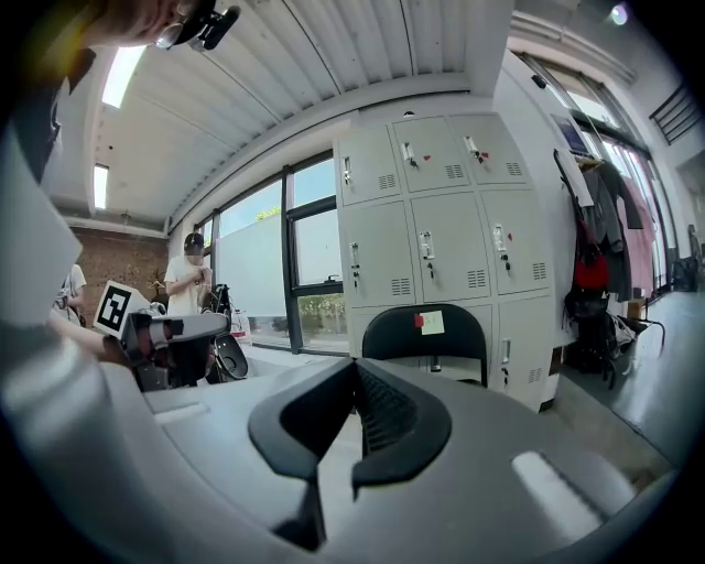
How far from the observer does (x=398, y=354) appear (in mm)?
556

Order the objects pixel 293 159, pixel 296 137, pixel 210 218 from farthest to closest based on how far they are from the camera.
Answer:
pixel 210 218 > pixel 293 159 > pixel 296 137

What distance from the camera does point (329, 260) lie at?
61.54 inches

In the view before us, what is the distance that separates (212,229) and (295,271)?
1981 millimetres

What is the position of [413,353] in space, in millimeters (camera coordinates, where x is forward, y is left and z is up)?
(540, -202, -269)

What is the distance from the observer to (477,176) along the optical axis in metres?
0.527

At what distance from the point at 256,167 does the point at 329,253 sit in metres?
1.462

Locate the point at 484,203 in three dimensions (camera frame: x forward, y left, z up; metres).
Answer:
(0.522, -0.496, 0.287)

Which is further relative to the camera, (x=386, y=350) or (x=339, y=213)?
(x=339, y=213)

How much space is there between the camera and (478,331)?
1.544 feet

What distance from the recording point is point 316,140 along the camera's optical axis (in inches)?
56.15

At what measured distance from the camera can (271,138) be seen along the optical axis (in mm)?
1377

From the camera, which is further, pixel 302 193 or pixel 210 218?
pixel 210 218

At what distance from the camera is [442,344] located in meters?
0.507

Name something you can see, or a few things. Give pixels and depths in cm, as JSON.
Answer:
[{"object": "chair", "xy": [461, 335], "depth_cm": 49.0}]

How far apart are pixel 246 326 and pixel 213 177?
7.088ft

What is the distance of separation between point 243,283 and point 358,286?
6.479 feet

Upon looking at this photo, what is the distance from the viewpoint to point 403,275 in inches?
24.23
